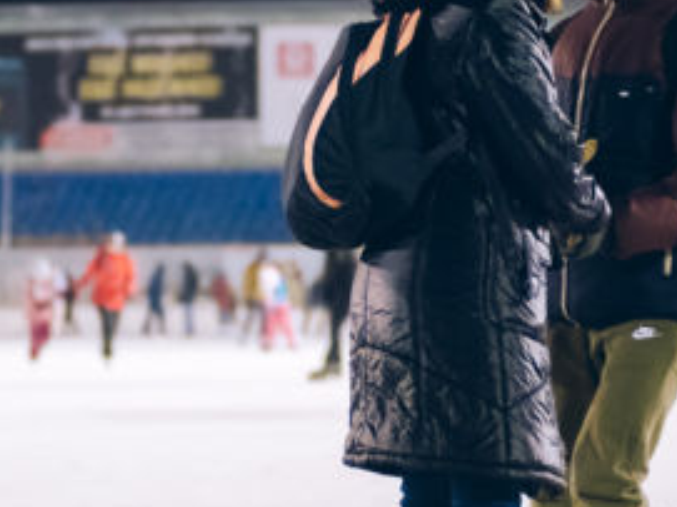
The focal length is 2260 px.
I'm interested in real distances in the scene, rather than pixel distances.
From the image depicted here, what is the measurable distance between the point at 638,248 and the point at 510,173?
497 mm

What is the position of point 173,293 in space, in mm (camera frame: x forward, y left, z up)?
(47908, 3500, -848)

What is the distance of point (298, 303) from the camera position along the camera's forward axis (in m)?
45.3

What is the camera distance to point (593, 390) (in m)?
4.63

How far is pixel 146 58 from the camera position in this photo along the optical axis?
5085cm

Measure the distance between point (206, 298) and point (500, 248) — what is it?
44.4 meters

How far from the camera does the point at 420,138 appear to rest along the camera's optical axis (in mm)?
3889

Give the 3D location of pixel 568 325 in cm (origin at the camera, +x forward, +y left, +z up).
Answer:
(460, -47, -15)

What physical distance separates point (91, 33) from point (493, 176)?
4766 centimetres

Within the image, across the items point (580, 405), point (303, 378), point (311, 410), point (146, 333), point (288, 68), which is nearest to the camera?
point (580, 405)

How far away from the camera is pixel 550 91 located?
3874mm

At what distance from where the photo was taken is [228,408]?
16.5 meters

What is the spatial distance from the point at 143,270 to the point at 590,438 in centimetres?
4408

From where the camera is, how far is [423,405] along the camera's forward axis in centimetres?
390

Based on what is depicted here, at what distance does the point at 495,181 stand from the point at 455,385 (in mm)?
358

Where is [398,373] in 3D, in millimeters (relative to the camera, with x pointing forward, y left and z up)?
(3928, -104, -208)

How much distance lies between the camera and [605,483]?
14.5ft

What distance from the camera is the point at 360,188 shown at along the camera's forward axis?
392cm

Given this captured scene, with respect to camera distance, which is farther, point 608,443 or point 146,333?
point 146,333

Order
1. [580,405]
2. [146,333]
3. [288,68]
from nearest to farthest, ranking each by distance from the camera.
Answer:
1. [580,405]
2. [146,333]
3. [288,68]

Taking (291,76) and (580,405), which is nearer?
(580,405)

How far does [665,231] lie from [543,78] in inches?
21.2

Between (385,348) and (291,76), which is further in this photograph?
(291,76)
